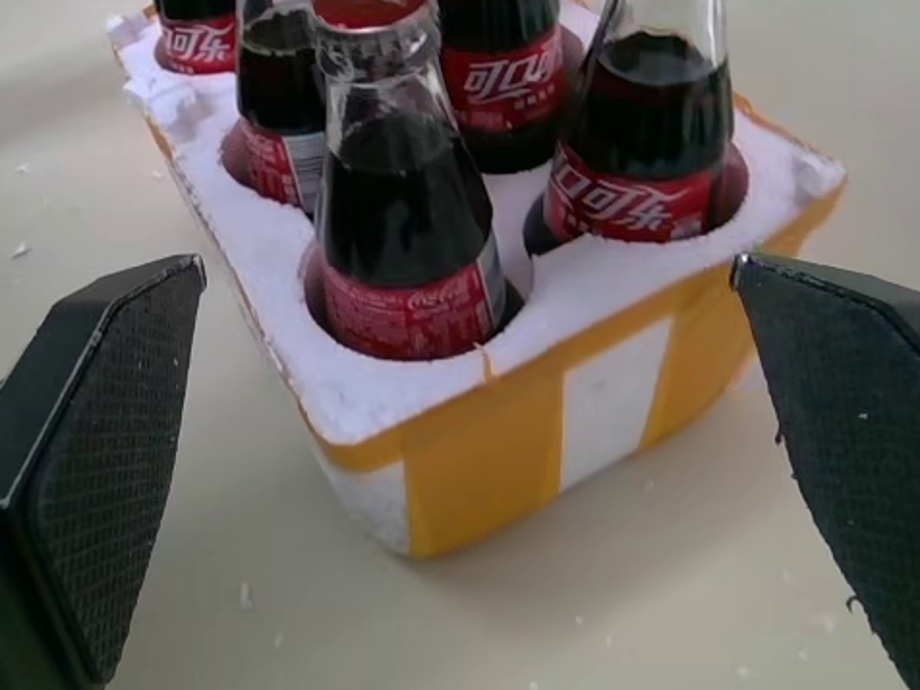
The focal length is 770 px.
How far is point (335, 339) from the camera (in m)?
0.20
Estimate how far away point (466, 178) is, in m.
0.18
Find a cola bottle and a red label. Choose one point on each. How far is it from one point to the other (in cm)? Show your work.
Cola bottle: at (414, 288), depth ≈ 18.3 cm
Red label: at (501, 91), depth ≈ 25.4 cm
Gap across the image ≈ 6.9 cm
Depth gap = 25.4 - 18.3 = 7.1 cm
Straight-line distance = sqrt(gap across the image^2 + depth gap^2) = sqrt(6.9^2 + 7.1^2) = 9.9 cm
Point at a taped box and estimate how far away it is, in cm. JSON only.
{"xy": [435, 453], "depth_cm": 19.7}
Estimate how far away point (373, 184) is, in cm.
17.6
